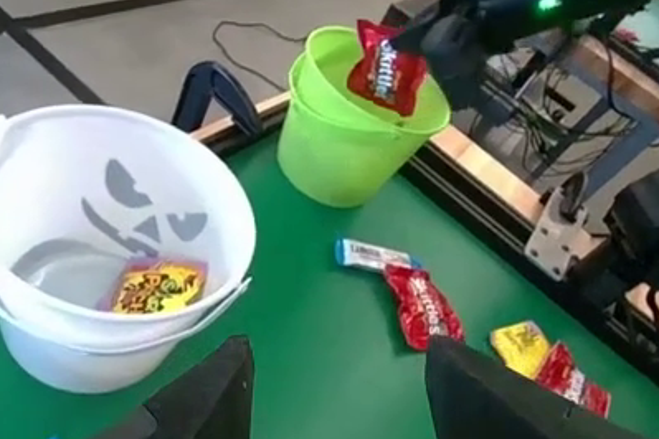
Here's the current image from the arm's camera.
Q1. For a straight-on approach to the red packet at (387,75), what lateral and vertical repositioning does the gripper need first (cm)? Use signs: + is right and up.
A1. (+6, +6)

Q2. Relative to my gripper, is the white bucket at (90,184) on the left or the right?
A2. left

